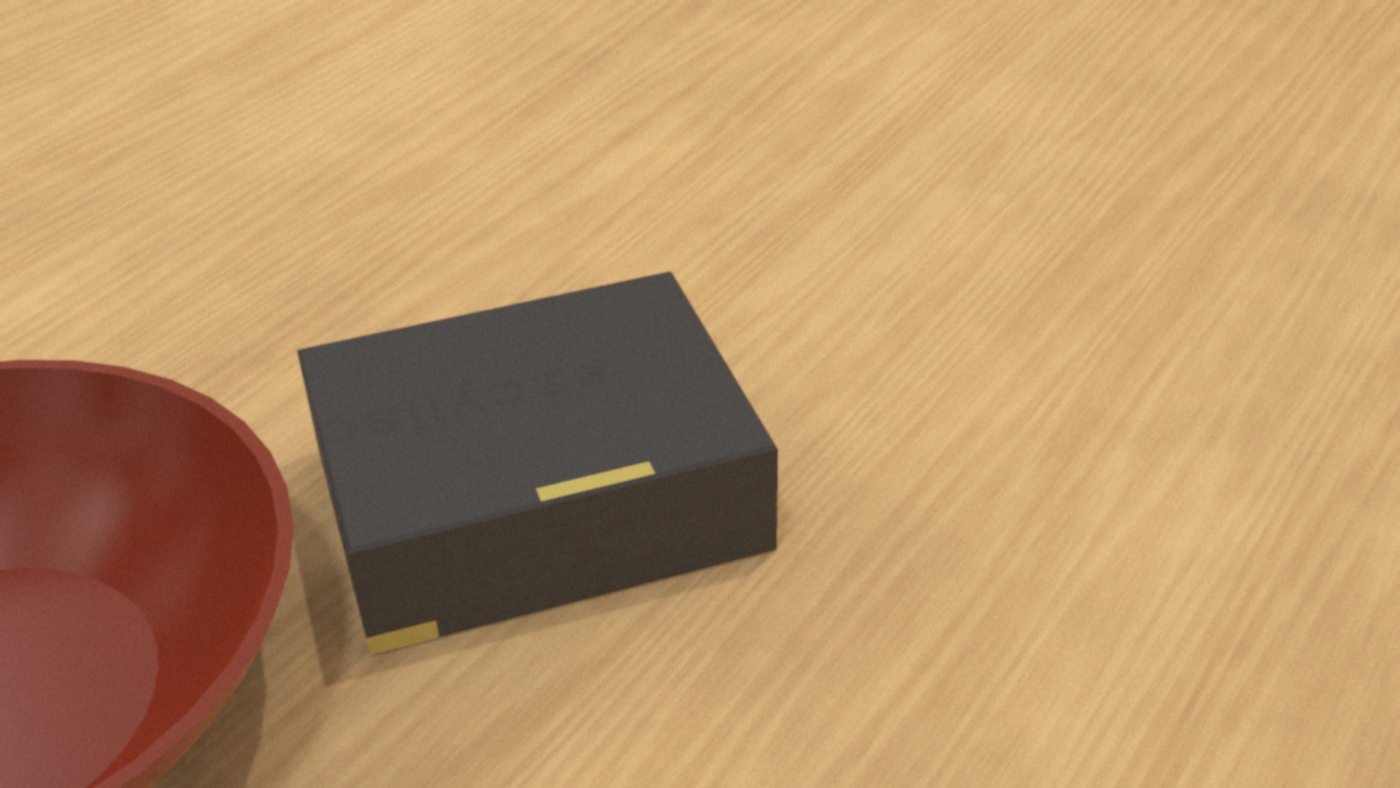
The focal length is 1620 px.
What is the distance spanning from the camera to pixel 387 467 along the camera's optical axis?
329 mm

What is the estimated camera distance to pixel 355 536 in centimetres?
31.3

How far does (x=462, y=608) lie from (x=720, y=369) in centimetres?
7.6

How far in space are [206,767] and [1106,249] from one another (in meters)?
0.268

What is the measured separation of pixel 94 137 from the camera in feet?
1.645

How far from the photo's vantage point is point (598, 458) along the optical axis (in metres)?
0.330

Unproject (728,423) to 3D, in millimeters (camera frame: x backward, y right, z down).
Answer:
(-338, 6, 6)

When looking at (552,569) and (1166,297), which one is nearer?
(552,569)

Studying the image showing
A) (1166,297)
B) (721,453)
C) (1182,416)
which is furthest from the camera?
(1166,297)

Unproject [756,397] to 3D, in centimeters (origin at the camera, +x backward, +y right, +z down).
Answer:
(-39.3, 1.4, 0.1)

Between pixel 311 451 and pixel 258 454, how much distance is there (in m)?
0.056

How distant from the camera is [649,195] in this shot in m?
0.468

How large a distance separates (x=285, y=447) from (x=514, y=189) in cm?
12.3

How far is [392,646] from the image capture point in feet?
1.080

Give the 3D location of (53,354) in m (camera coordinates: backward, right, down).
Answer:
(-0.413, -0.165, -0.010)

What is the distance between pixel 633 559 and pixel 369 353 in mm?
77

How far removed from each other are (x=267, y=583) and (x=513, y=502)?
50 mm

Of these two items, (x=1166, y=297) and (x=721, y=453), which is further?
(x=1166, y=297)

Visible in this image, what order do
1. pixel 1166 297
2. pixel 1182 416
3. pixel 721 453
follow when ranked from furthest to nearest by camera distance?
1. pixel 1166 297
2. pixel 1182 416
3. pixel 721 453

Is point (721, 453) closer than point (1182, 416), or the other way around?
point (721, 453)

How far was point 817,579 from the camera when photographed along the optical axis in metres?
0.344

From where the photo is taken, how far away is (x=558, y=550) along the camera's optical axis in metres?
0.329

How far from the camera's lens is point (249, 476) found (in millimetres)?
326
